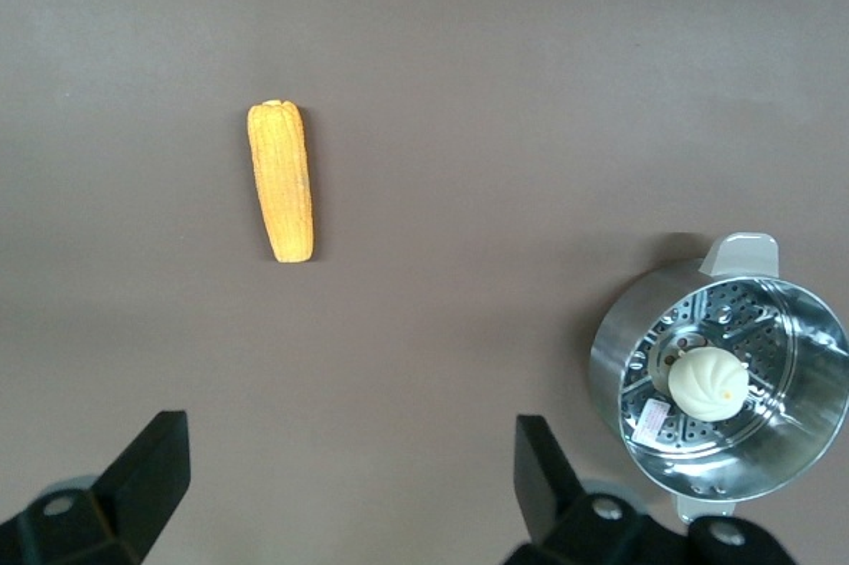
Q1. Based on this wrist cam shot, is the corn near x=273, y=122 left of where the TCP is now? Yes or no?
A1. Yes.

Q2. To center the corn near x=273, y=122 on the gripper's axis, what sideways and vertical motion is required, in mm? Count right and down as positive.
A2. -96, -113

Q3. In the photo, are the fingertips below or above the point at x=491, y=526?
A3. Above.

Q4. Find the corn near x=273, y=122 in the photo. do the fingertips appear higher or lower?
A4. Lower.

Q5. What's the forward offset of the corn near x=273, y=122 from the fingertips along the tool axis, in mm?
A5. 359

